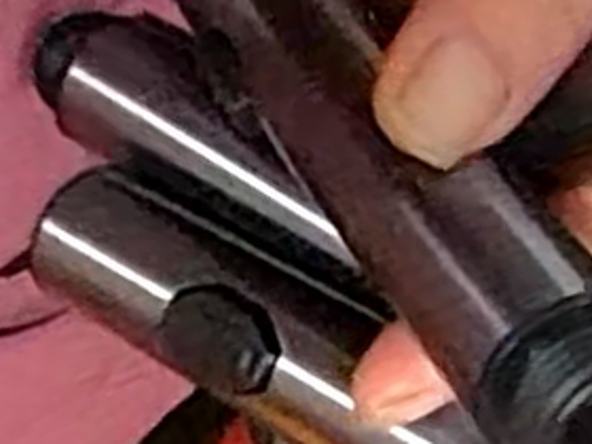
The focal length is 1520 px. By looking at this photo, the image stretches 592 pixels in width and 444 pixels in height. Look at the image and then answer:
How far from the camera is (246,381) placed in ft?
0.805

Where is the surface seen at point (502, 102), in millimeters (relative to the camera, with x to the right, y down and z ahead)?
(29, -17, 213)

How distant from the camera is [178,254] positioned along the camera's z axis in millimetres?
267

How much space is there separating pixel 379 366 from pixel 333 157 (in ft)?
0.110

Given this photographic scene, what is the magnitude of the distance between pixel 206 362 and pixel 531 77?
0.072 meters

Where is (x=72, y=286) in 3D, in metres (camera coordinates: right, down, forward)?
(-0.040, 0.012, 0.273)

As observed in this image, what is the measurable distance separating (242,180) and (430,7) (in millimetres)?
71

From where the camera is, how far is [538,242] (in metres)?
0.202

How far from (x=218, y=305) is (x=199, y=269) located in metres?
0.018

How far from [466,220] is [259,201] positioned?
0.231 feet

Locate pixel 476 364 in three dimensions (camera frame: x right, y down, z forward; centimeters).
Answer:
(2.4, 1.9, 19.9)

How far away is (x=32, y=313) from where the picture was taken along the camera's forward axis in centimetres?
32.6

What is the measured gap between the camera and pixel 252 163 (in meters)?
0.276

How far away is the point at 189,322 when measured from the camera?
0.816 ft

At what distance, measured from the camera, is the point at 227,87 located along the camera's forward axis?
0.278 metres

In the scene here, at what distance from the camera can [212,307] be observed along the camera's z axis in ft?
0.813

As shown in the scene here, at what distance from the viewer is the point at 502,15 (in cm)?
21.4
